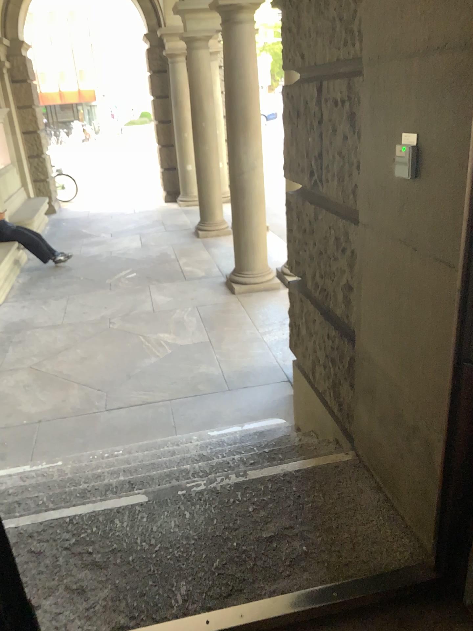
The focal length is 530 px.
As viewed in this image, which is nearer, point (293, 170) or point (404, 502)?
point (404, 502)

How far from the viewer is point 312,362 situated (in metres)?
2.73

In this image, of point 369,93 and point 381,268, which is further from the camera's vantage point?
point 381,268

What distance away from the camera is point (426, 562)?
1.62 m

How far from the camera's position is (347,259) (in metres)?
2.12

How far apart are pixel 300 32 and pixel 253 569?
2041 mm

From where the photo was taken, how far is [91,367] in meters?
4.78

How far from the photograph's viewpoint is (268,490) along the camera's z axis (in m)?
1.98

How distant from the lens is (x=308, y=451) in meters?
2.42

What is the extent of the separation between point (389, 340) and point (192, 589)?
1001 millimetres

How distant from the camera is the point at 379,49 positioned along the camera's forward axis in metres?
1.53

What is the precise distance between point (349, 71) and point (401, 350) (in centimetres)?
99

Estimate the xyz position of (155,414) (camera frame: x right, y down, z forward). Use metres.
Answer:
(-0.60, 0.79, 3.97)

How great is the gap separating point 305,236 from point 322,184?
300 millimetres

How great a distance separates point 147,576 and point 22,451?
230 cm

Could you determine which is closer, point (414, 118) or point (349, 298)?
point (414, 118)

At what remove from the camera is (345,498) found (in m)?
1.93

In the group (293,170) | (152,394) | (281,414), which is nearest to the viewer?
(293,170)

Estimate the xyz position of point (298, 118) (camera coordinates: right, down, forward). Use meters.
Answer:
(0.27, -0.83, 2.30)

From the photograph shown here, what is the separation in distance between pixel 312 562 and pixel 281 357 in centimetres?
302

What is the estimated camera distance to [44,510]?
2109 mm

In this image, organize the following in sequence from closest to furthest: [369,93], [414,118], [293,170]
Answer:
[414,118]
[369,93]
[293,170]

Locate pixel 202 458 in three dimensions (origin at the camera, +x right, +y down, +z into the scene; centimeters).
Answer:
(-16, 74, 261)
